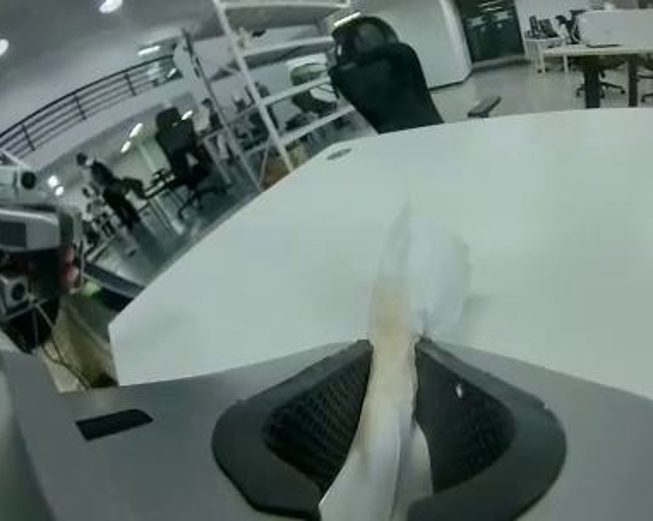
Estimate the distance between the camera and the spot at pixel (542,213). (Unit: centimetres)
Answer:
About 15.9 centimetres.
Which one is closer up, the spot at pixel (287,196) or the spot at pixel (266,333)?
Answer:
Looks like the spot at pixel (266,333).
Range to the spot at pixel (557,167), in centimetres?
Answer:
The spot at pixel (557,167) sits about 18.5 centimetres away.
